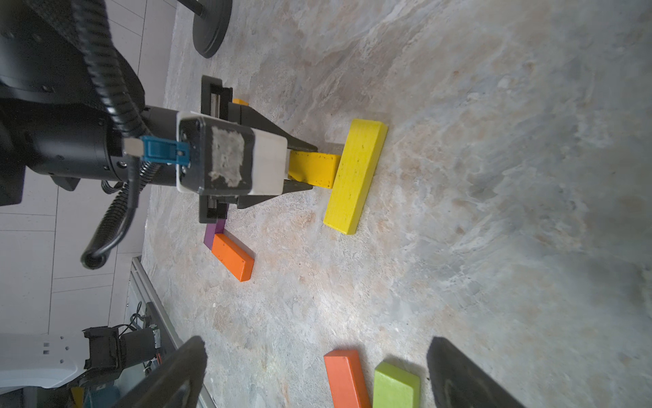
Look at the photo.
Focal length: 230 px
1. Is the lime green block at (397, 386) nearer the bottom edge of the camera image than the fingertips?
yes
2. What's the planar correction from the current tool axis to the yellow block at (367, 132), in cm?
right: 4.1; up: 6.1
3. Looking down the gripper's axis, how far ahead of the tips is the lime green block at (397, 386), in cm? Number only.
3.6
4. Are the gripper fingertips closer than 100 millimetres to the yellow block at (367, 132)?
no
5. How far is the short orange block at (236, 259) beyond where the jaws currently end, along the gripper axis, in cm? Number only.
18.9
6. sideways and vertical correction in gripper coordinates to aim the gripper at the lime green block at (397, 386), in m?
right: 0.059; down: 0.091
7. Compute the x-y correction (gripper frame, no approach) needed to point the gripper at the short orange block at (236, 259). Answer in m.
left: 0.110; down: 0.100
